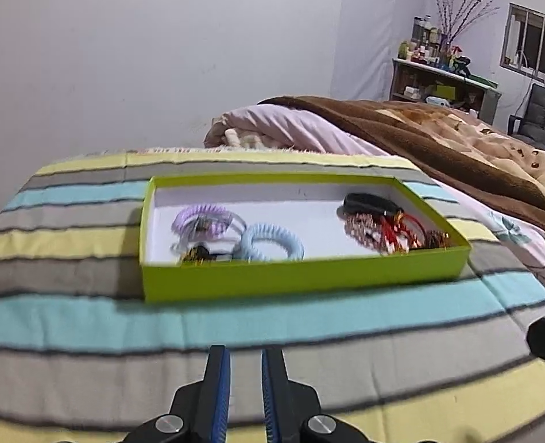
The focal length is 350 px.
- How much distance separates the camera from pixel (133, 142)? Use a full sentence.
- Pixel (133, 142) has a depth from the camera of 131.8 centimeters.
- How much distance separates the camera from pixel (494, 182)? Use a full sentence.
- Pixel (494, 182) has a depth from the camera of 69.0 centimeters.
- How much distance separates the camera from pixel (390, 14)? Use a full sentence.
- Pixel (390, 14) has a depth from the camera of 206.6 centimeters.
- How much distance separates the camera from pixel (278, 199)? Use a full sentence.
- Pixel (278, 199) has a depth from the camera of 38.5 centimeters.
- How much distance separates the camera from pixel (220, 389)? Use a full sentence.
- Pixel (220, 389) has a depth from the camera of 8.7 centimeters.
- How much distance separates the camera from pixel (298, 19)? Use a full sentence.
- Pixel (298, 19) has a depth from the camera of 158.7 centimeters.
